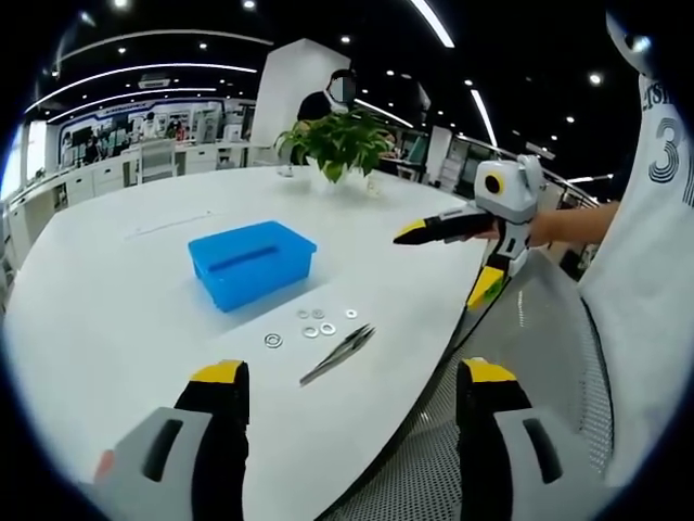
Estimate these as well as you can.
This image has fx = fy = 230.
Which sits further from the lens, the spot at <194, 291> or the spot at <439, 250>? The spot at <439, 250>.
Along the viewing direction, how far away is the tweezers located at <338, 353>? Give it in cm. Roughly 24.3cm.
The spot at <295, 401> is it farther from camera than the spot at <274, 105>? No.
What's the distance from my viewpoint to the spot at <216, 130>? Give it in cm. Roughly 255.1cm.
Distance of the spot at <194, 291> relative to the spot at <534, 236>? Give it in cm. Roughly 46.0cm.
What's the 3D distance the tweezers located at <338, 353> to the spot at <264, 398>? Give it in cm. Roughly 9.9cm.
